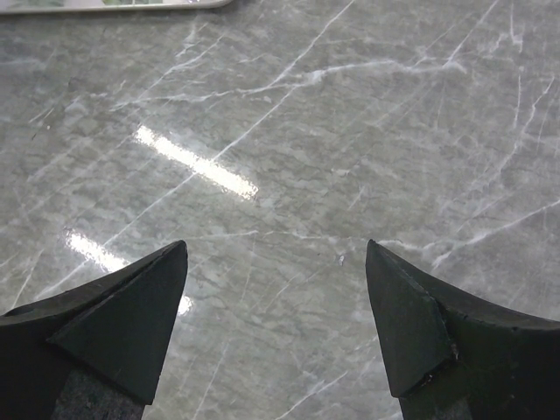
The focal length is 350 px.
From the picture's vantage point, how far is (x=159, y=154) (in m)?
0.345

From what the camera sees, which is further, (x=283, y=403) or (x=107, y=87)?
(x=107, y=87)

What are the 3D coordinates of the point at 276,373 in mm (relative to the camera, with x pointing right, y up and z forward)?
(-9, -149, 309)

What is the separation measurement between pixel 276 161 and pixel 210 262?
117 mm

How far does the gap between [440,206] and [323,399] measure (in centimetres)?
20.6

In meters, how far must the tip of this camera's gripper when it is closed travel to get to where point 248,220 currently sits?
0.185

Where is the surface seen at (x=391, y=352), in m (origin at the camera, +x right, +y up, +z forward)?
(0.034, -0.047, 0.112)

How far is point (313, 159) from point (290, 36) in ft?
0.446

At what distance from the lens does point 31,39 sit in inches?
14.64

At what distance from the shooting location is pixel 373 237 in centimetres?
32.3

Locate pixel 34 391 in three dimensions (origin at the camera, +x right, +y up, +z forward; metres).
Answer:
(-0.047, -0.034, 0.064)

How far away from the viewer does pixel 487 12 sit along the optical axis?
352 millimetres

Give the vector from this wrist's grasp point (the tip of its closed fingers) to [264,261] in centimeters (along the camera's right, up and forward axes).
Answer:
(-1.5, -3.1, 17.5)

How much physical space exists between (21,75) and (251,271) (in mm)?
326

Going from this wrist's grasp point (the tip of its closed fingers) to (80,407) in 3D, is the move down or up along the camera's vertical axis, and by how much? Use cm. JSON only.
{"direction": "down", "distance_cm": 2.7}

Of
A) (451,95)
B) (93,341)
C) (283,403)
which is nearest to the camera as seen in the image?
(93,341)

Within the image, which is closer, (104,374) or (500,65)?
(104,374)

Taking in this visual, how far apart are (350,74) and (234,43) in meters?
0.125

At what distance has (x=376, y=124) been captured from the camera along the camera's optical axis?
13.36 inches

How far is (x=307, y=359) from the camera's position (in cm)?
31.0

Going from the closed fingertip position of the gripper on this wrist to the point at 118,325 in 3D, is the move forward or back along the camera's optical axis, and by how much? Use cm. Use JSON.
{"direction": "back", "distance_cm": 6.0}

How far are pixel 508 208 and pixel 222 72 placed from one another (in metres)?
0.312

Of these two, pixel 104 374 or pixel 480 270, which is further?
pixel 480 270

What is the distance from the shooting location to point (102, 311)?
8.2cm

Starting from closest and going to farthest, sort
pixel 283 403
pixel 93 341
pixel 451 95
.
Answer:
1. pixel 93 341
2. pixel 283 403
3. pixel 451 95

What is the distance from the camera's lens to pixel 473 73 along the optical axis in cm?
34.3

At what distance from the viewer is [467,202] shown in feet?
1.063
